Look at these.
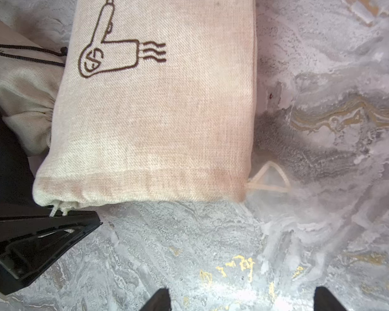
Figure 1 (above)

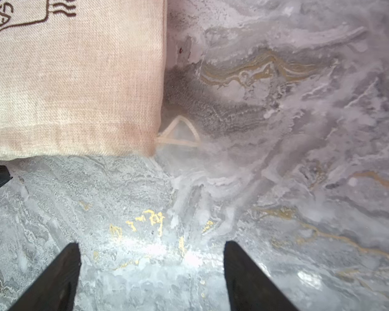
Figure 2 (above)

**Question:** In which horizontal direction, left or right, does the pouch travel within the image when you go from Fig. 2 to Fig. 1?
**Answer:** Right.

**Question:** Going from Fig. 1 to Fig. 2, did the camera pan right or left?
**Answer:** Right.

